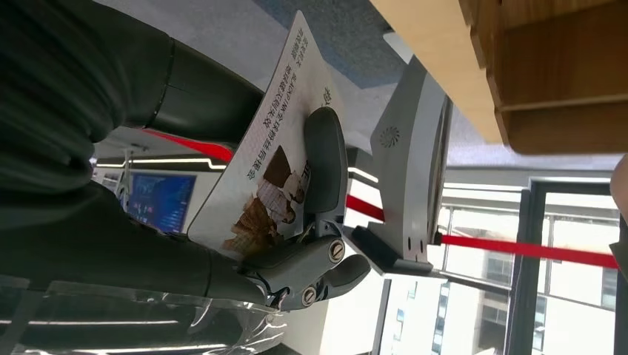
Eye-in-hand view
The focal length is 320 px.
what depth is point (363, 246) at The depth is 114.2 cm.
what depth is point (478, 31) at The depth is 14.9 cm.
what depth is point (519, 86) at The depth is 17.1 cm.
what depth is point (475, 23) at The depth is 14.7 cm.
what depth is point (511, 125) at The depth is 18.9 cm.
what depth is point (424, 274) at The depth is 121.6 cm.
